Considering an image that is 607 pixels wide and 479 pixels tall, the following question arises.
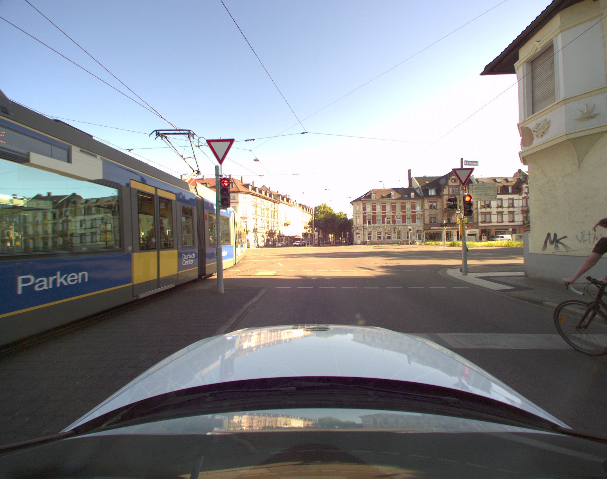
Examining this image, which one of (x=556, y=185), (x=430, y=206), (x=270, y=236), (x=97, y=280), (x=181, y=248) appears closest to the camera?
(x=97, y=280)

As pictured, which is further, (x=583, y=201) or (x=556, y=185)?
(x=556, y=185)

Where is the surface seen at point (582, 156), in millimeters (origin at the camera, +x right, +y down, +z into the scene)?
(7273, -2137, 6003)

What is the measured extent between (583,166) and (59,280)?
1144cm

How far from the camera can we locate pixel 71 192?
217 inches

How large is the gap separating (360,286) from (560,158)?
6.73 metres

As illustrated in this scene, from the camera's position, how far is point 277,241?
75.7 m

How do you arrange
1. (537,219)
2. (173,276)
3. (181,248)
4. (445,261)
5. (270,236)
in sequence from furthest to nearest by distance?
(270,236) > (445,261) > (537,219) > (181,248) > (173,276)

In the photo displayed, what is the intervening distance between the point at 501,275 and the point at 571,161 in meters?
3.98

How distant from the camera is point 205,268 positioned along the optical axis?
7.69 metres

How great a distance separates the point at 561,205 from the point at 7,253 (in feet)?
38.2

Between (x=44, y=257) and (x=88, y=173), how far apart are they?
1444mm

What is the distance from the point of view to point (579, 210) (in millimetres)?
6154

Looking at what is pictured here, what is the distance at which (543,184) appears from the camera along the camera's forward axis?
278 inches

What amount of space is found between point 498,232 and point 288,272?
222ft

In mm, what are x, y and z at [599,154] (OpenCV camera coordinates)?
(7294, -2067, 5686)

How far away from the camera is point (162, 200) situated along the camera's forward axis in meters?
5.66

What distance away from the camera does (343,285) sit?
24.0 feet

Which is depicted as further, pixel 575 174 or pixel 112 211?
pixel 575 174

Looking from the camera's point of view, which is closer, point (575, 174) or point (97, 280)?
point (97, 280)

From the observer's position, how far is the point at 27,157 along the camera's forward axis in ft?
9.53

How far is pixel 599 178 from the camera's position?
568cm

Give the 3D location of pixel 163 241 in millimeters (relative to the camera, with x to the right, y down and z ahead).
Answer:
(-3529, 94, 5562)
